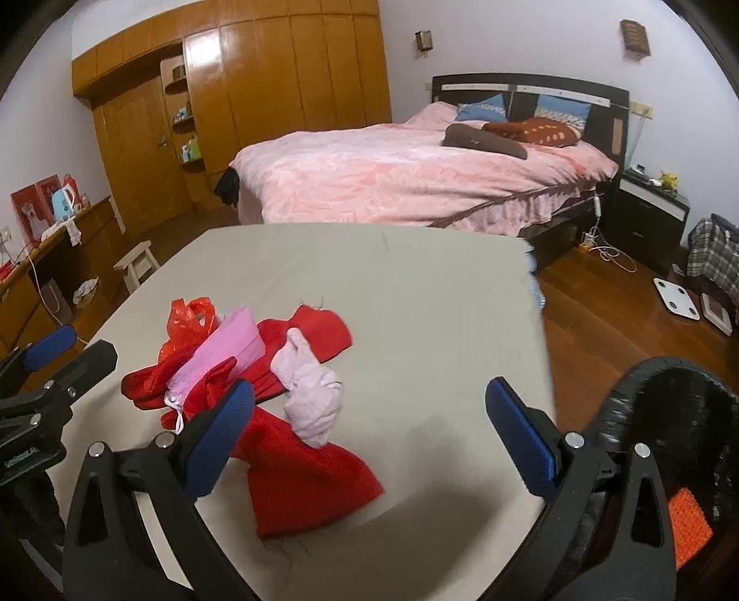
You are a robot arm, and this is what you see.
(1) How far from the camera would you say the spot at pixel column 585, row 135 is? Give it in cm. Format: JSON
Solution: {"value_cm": 116.2}
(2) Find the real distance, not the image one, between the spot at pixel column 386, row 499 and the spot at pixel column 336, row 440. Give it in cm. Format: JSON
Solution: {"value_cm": 5.2}
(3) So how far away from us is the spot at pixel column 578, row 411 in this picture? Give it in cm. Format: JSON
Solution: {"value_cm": 59.7}
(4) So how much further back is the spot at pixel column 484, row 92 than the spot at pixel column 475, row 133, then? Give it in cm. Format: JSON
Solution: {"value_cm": 89.4}
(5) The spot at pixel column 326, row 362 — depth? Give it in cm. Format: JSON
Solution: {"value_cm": 21.8}
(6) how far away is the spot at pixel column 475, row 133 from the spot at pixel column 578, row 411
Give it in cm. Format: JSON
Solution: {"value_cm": 98.8}
